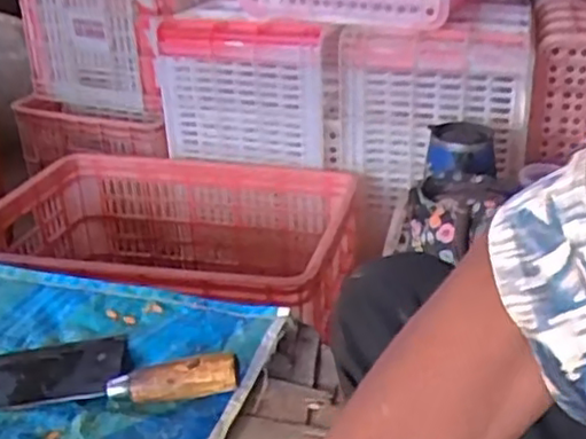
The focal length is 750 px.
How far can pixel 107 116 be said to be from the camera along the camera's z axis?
147.7 cm

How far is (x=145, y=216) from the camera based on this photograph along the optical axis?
1312mm

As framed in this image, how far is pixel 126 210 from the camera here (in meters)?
1.31

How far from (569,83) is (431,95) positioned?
227 millimetres

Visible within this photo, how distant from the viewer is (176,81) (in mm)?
1233

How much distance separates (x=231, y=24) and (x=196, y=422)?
2.481 feet

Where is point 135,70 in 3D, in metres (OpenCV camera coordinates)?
(-0.289, -0.276, 1.401)

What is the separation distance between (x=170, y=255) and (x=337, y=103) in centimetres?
39.9

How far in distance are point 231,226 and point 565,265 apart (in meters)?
1.02

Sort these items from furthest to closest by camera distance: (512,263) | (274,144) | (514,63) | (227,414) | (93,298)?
1. (274,144)
2. (514,63)
3. (93,298)
4. (227,414)
5. (512,263)

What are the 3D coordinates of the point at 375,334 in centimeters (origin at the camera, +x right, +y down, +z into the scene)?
(6.4, 8.9, 58.1)

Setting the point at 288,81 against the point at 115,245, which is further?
the point at 115,245

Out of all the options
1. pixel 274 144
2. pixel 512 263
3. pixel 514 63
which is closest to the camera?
pixel 512 263

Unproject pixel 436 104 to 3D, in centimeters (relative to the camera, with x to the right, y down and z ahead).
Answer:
(22.6, -18.1, 115.8)

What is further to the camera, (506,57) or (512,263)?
(506,57)

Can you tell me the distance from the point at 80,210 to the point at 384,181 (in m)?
0.52

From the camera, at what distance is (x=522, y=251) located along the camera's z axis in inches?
11.90

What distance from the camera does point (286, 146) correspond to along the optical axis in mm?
1263

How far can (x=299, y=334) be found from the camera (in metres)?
0.69

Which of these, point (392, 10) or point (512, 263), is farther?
point (392, 10)

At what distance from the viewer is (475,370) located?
0.29 m

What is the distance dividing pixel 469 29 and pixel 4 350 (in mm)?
827

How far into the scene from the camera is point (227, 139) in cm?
127.2
